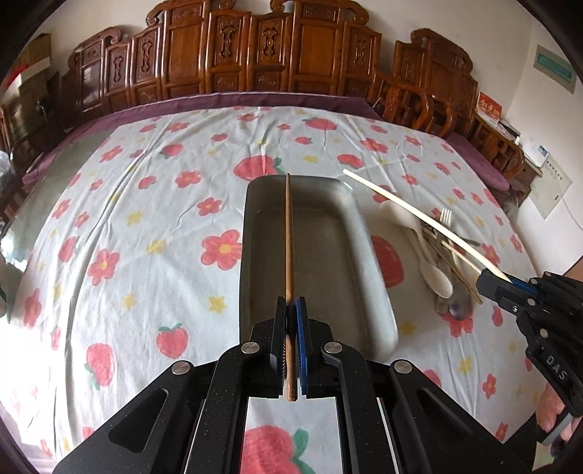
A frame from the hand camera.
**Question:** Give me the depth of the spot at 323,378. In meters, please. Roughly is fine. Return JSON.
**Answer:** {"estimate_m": 0.07}

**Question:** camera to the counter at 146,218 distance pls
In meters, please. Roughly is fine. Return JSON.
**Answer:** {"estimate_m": 0.27}

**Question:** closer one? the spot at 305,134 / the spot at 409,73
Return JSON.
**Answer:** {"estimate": "spot at 305,134"}

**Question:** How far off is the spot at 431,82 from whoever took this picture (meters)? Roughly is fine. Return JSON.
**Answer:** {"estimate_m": 0.88}

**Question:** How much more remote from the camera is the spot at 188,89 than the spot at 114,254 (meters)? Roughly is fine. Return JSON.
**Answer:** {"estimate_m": 0.67}

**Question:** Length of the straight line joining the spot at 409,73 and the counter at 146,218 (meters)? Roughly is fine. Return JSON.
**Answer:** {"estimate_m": 1.46}

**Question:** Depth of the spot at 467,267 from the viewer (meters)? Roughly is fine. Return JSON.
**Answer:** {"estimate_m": 0.27}

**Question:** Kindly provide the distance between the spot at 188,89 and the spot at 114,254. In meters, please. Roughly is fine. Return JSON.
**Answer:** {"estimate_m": 1.15}

